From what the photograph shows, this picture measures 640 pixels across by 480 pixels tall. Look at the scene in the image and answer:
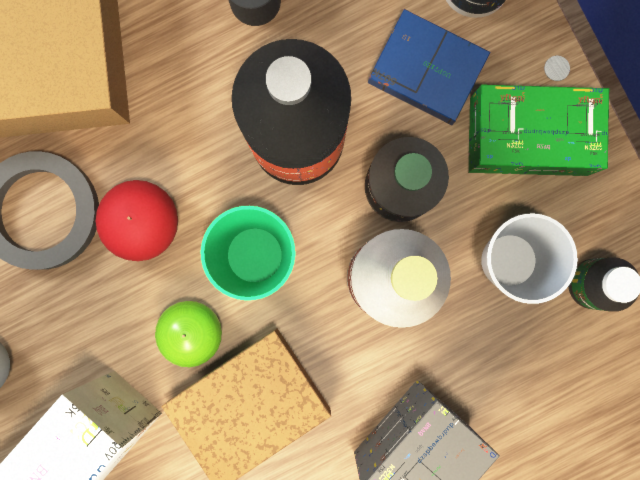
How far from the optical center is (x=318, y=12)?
40.64 inches

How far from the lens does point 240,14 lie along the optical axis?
0.998m

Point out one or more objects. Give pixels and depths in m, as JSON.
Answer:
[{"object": "cup", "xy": [530, 258], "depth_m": 1.020}, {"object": "box", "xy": [428, 67], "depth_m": 1.002}]

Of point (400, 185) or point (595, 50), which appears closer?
point (400, 185)

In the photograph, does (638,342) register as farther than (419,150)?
Yes

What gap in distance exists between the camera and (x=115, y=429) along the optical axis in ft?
2.759

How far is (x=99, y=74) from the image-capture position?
3.061 ft

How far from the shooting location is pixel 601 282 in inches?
36.85

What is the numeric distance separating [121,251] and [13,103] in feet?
0.519

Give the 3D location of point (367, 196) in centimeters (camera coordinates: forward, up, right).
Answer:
(100.6, 4.0, 4.4)

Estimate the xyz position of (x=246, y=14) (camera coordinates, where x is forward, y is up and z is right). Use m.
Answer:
(0.988, 0.205, -0.067)

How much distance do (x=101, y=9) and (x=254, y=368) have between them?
34.0cm

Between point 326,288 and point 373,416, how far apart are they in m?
0.128

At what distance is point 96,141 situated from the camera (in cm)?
102.8

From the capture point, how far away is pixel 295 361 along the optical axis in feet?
3.175

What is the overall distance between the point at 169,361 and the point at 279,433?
12.2 centimetres

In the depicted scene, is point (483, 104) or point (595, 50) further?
point (595, 50)

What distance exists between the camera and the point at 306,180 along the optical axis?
98.6 cm
